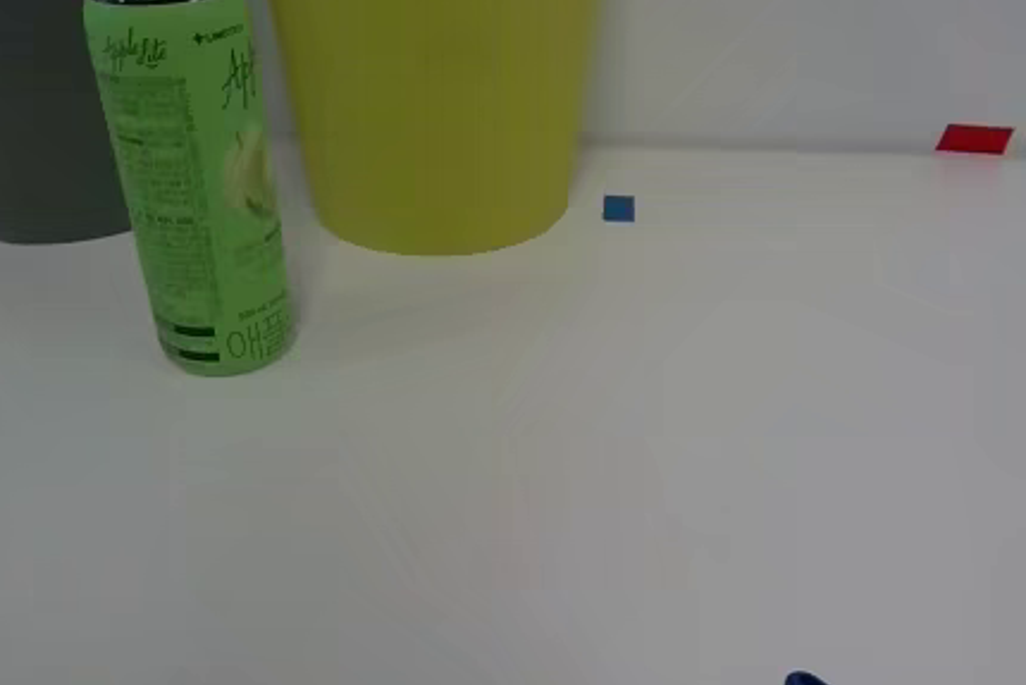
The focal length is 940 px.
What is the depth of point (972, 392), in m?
0.408
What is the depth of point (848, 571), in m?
0.323
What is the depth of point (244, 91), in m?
0.368
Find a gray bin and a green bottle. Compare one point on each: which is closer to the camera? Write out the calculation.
Gray bin: at (25, 5), depth ≈ 46.1 cm
Green bottle: at (192, 137), depth ≈ 36.2 cm
Depths: 36.2 < 46.1
Answer: green bottle
